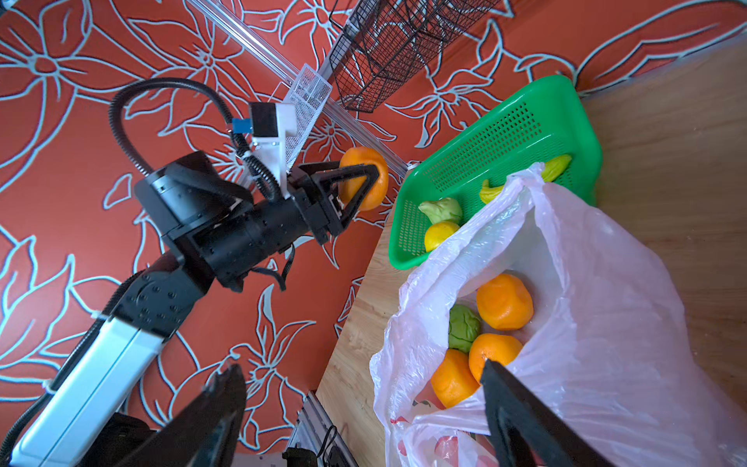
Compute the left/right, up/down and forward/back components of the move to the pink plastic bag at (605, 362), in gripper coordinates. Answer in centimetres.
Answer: 13.5 cm to the right, 4.1 cm down, 3.4 cm forward
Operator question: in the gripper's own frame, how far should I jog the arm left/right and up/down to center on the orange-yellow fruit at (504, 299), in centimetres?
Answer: 19.5 cm to the right, 15.8 cm down
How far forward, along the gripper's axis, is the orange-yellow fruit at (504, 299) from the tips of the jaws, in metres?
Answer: about 0.214 m
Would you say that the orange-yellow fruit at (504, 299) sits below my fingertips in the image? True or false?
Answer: false
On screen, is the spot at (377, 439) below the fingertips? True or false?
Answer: true
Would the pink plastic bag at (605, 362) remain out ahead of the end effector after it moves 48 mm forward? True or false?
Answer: false
